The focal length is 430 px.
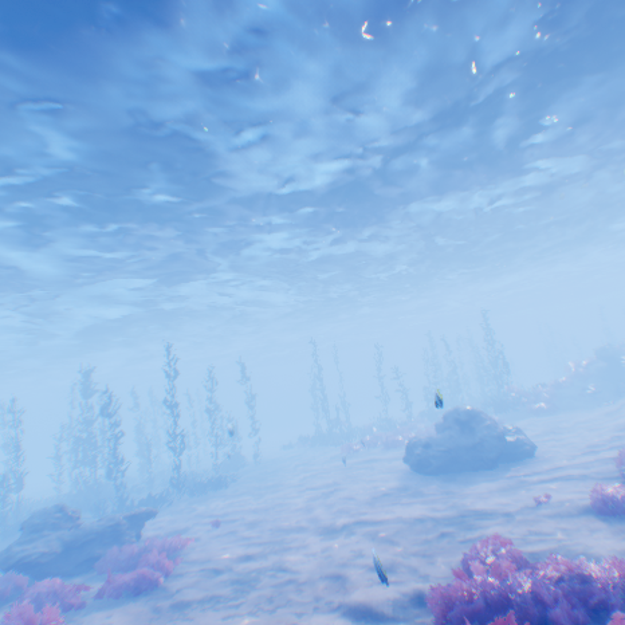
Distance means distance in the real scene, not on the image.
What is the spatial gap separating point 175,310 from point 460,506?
29402mm

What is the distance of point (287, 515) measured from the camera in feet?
49.0

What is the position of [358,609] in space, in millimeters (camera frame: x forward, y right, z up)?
(7526, 833, -5095)

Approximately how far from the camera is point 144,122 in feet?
44.3

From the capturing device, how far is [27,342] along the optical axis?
39.1m

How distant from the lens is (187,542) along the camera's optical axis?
14278mm

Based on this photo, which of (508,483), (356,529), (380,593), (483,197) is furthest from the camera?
(483,197)

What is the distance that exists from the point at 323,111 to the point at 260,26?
3.89 meters

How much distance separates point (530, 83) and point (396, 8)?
21.0 ft

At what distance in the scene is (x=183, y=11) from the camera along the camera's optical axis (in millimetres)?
9937

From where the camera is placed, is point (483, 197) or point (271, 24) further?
point (483, 197)

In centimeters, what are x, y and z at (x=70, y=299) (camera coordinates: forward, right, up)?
(2944, -1553, 90)

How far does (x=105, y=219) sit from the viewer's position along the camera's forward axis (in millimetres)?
19286

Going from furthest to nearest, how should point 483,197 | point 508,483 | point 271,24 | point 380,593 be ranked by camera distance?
point 483,197 → point 508,483 → point 271,24 → point 380,593

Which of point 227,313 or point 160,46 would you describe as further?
point 227,313

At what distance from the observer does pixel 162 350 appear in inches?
2142

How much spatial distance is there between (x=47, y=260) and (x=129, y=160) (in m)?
10.5

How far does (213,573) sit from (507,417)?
22.7 m

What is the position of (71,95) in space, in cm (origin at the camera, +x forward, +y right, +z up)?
(1211, -646, 591)

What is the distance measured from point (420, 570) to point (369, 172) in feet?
49.1

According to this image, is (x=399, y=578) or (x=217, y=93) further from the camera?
(x=217, y=93)

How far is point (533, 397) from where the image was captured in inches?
1131

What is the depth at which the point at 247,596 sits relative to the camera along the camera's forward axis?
9.14 m
